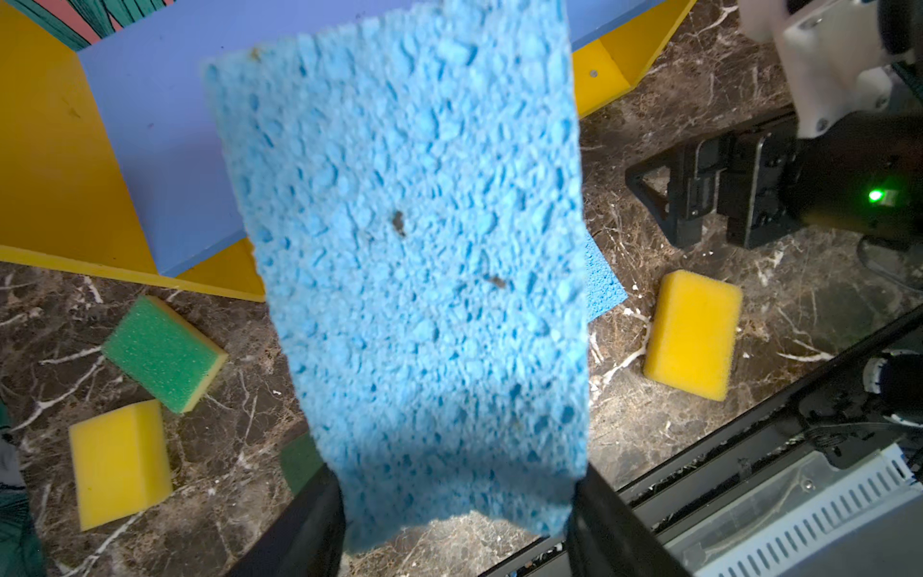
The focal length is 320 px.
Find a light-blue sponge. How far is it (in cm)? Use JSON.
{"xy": [399, 125], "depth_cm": 6.1}
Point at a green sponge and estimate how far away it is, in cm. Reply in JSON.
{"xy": [155, 345], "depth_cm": 35.5}
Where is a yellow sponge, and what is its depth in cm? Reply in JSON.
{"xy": [690, 347], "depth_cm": 33.2}
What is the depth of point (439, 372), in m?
0.07
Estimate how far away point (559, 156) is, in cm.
6.2
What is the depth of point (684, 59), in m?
0.41
